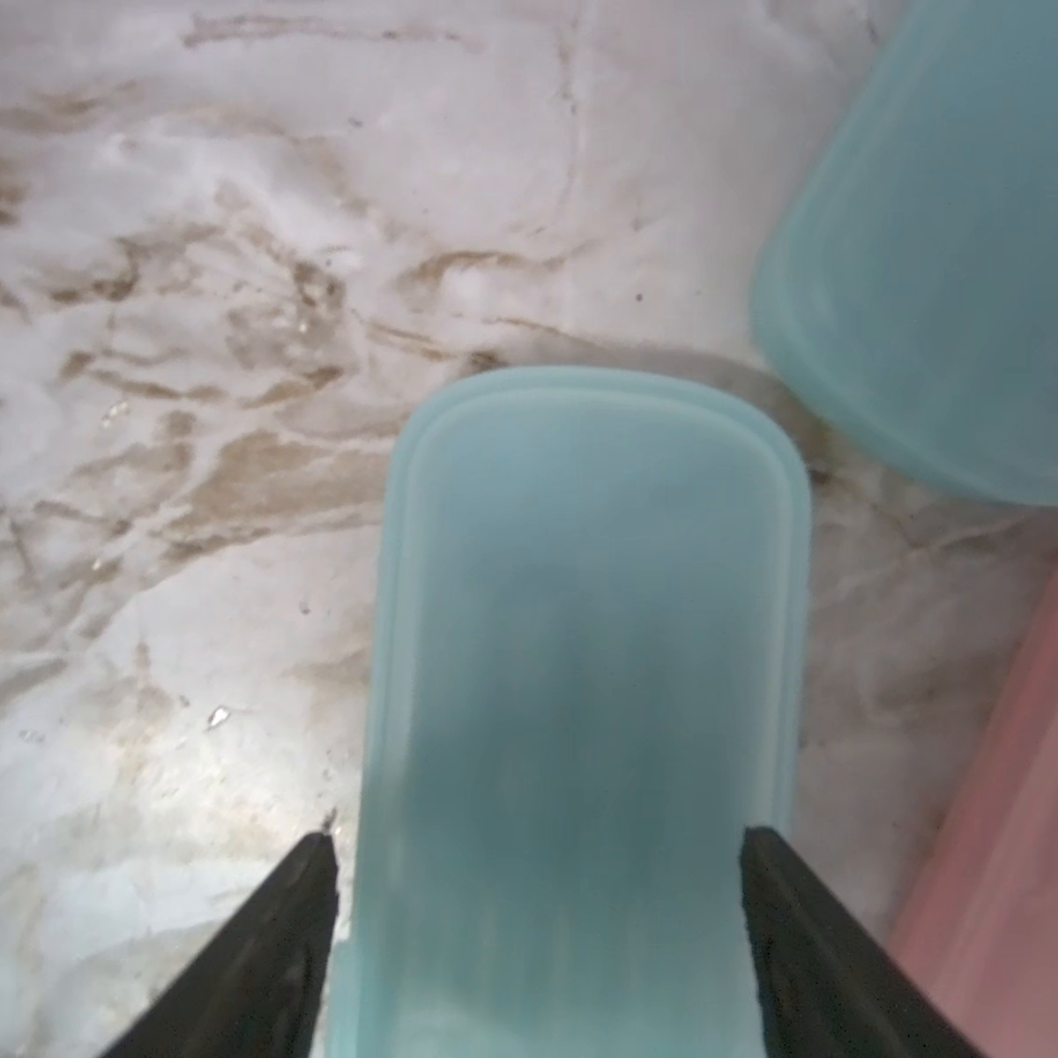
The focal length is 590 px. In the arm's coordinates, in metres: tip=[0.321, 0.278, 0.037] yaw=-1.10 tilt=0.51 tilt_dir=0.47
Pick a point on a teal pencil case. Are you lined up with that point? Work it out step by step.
Teal pencil case: at (584, 567)
Where the gripper would land: (542, 814)
Gap right in the picture ≈ 0.008 m
Gap up in the picture ≈ 0.044 m
Picture right, in the arm's axes = (cos(yaw), sin(yaw)) = (cos(-1.10), sin(-1.10)) = (0.454, -0.891)
Picture up, in the arm's axes = (-sin(yaw), cos(yaw)) = (0.891, 0.454)
Move = gap right × picture right + gap up × picture up = 0.008 × (0.454, -0.891) + 0.044 × (0.891, 0.454) = (0.043, 0.013) m
New position = tip + move = (0.321, 0.278) + (0.043, 0.013) = (0.364, 0.291) m
Length of the move = √(0.043² + 0.013²) = 0.045 m
Lined up (within 0.02 m)? 0.045 ≥ 0.02, so no
